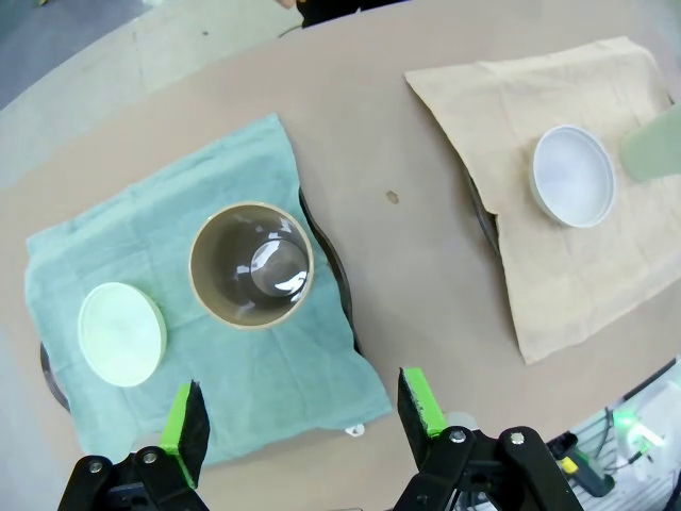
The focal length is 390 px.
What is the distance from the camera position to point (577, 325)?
0.406 m

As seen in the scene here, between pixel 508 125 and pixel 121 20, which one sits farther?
pixel 121 20

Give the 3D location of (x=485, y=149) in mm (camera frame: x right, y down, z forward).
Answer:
(172, -128, 399)

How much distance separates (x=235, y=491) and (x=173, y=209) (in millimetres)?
356

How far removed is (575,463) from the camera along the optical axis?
502mm

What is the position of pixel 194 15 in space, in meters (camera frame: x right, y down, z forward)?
(-0.601, -1.076, 1.363)

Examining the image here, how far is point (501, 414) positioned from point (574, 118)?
380 mm

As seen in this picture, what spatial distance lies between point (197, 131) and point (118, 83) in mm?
1367

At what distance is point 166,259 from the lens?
419 millimetres

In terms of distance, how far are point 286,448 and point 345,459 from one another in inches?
2.77

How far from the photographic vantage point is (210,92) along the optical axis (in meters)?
0.427

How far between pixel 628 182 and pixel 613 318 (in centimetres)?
18.1

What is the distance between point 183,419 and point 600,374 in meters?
0.505

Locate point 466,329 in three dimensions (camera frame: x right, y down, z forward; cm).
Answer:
(15.1, 7.5, 41.4)

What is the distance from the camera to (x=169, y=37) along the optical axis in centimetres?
136.5

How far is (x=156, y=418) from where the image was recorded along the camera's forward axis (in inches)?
16.42

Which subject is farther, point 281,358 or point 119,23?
point 119,23

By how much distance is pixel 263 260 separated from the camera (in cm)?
41.8

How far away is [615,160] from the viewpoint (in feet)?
1.304

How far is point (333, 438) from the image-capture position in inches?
16.47
